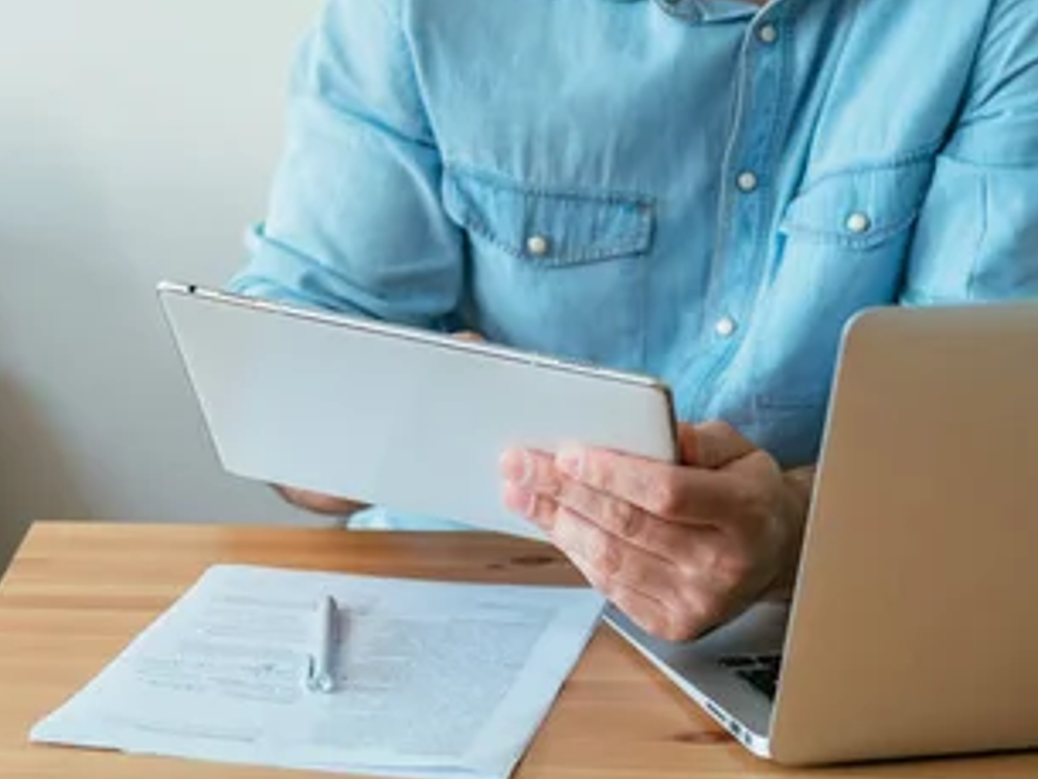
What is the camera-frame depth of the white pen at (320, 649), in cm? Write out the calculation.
Edges: (327, 593), (319, 692)
Real span parallel to the image plane ≈ 4.9 cm
Apparent span = sqrt((327 - 319)^2 + (692 - 593)^2) = 99 px
Focal length ≈ 2020 px
Depth = focal length * real span / apparent span = 2020 * 4.9 / 99 = 100.0 cm
